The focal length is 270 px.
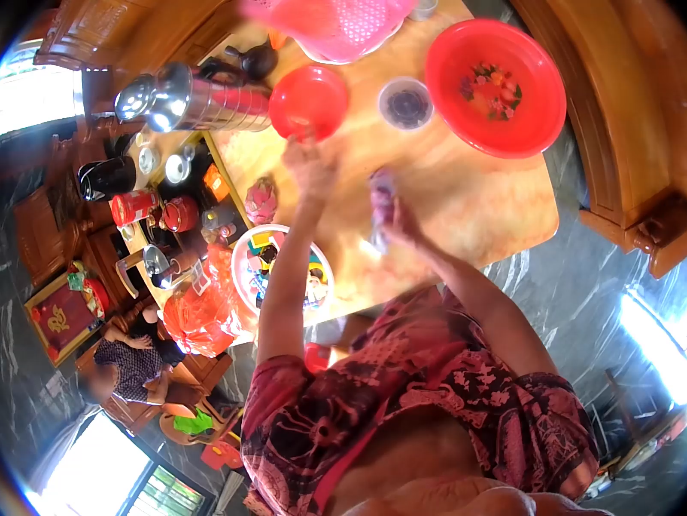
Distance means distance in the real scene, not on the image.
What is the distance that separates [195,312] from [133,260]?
0.331 meters

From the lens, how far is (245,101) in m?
0.446

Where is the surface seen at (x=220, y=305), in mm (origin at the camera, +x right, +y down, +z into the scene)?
(-403, 153, 787)

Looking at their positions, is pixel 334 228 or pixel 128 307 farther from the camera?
pixel 128 307

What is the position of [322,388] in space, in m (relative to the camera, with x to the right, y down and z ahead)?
(-0.026, 0.150, 0.280)

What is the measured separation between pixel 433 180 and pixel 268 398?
21.05 inches

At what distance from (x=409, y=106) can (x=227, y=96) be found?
1.151 ft

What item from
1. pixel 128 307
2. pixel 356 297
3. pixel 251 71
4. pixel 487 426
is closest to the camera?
pixel 487 426

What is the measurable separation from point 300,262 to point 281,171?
329 mm

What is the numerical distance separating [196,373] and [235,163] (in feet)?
5.387

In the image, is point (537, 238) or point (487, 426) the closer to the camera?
point (487, 426)

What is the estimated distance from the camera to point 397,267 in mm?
669

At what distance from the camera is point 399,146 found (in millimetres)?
546

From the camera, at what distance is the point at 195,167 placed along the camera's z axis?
0.692 m

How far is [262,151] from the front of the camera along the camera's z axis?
62.0 cm

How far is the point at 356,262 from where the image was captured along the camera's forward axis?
27.40 inches

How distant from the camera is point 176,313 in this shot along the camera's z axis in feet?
2.671

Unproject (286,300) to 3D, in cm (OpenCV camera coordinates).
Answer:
(-8.7, 6.6, 39.9)

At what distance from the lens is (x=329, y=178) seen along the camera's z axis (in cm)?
45.4

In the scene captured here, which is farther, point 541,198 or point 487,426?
point 541,198

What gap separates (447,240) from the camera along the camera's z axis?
606 mm

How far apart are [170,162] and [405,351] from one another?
0.813 m

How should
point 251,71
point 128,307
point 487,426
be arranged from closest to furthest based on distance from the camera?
point 487,426 < point 251,71 < point 128,307
